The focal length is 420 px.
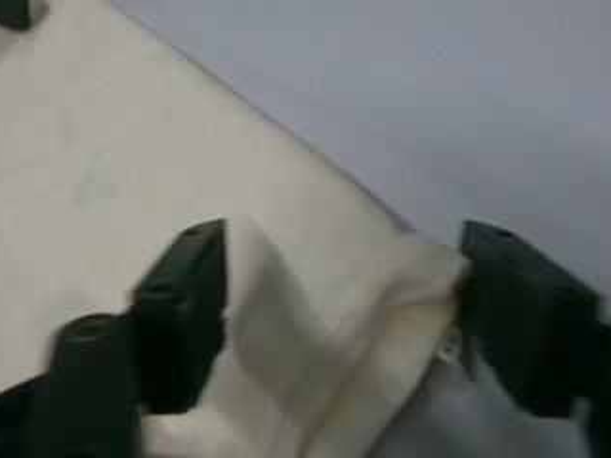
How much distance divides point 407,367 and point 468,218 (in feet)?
0.157

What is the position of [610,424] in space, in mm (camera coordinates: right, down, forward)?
(45, 29, 61)

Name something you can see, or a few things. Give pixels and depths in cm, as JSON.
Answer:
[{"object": "garment", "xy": [90, 182], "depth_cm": 16.6}]

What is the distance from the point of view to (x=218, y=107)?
0.159 m

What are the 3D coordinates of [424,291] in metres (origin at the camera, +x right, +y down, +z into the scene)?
(0.024, 0.012, 0.084)

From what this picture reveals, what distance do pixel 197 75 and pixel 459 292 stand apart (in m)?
0.136

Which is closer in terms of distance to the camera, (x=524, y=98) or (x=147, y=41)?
(x=524, y=98)

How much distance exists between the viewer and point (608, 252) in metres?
0.100

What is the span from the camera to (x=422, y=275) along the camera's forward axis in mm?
84

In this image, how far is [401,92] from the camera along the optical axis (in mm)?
138

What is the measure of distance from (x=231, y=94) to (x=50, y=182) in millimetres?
87

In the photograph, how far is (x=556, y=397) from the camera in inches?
2.71

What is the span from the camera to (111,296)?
0.429 feet

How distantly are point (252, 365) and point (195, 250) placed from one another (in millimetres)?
30

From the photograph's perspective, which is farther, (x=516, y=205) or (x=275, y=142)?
(x=275, y=142)

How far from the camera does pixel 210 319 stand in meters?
0.084

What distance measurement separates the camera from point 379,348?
0.283 feet
